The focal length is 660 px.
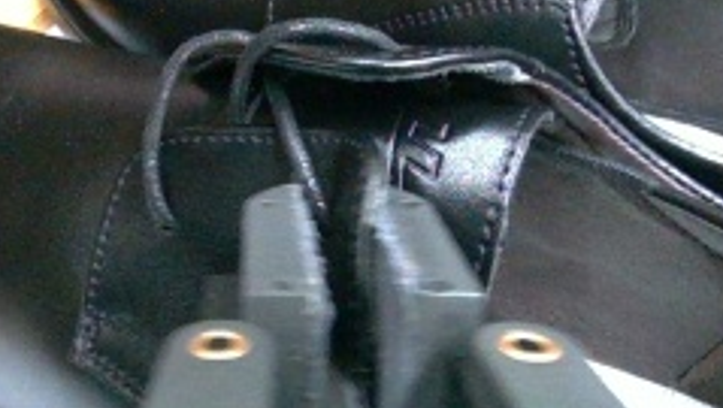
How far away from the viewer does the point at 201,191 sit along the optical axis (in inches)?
4.59

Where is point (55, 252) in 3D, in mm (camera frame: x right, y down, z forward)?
(-60, 9, 122)

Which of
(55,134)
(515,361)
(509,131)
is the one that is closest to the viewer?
(515,361)

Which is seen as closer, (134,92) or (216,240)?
(216,240)

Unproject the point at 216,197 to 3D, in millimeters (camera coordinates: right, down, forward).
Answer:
(-26, -1, 115)

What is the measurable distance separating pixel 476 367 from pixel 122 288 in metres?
0.07

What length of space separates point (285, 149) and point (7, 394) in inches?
3.09

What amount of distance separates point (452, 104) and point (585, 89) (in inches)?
0.84

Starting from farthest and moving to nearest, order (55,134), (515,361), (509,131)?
(55,134) → (509,131) → (515,361)

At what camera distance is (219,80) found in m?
0.13

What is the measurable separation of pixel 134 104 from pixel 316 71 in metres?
0.05

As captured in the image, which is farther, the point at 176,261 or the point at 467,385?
the point at 176,261

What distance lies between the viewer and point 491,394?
2.62 inches

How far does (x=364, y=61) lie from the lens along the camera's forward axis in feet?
0.36

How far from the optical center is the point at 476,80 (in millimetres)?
114

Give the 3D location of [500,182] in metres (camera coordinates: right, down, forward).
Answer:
(0.020, -0.003, 0.102)

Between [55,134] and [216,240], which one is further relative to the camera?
[55,134]

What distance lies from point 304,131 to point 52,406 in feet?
0.23

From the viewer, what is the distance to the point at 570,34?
0.11 m

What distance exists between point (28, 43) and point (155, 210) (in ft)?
0.28

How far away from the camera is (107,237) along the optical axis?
11.8 centimetres

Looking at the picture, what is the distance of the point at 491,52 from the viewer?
10.9cm

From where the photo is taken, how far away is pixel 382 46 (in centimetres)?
11.6
